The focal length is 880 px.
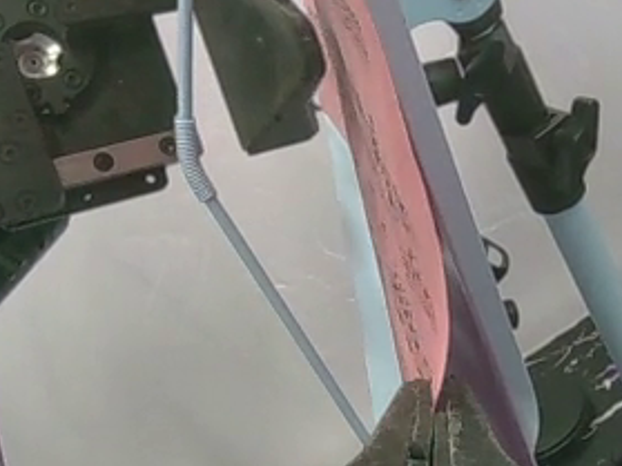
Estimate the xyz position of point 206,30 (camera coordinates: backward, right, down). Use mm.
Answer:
(-260, -29, -57)

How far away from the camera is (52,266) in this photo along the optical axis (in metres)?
0.860

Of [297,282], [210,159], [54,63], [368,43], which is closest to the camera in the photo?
[368,43]

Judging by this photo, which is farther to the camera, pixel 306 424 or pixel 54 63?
pixel 306 424

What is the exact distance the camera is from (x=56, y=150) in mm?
272

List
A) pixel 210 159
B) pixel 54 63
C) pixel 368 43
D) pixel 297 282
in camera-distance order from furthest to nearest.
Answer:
pixel 297 282, pixel 210 159, pixel 54 63, pixel 368 43

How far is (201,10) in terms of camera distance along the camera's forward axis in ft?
0.846

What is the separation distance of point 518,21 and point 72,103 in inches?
26.73

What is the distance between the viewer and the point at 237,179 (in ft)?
2.840

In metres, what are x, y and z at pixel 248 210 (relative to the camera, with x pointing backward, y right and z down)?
(-0.879, -0.058, -0.021)

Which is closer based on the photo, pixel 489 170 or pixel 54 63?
pixel 54 63

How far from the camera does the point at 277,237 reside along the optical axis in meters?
0.894

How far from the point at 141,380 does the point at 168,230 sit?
16.3cm

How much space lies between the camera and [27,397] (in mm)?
899

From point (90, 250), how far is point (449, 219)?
2.516 ft

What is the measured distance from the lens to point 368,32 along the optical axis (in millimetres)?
139

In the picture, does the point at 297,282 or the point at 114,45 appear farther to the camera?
the point at 297,282

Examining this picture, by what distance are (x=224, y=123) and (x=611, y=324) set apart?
535mm

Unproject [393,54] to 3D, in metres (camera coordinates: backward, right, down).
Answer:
(-0.133, 0.013, -0.027)

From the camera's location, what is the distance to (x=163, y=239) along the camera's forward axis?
87.3 cm

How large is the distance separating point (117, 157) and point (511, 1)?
2.205 feet

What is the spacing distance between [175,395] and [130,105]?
686 millimetres

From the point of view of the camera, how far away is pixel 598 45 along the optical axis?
2.939ft
